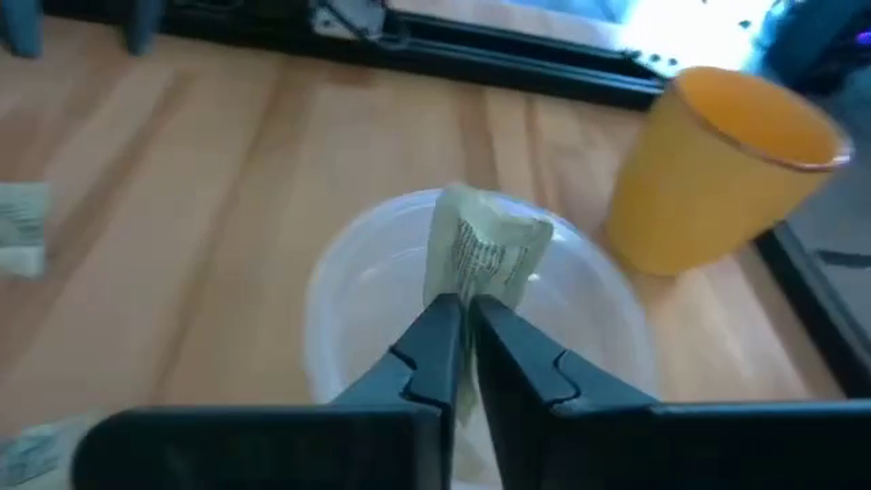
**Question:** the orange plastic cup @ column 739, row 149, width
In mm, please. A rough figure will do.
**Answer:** 83 millimetres

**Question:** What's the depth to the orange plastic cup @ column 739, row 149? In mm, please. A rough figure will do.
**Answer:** 192 millimetres

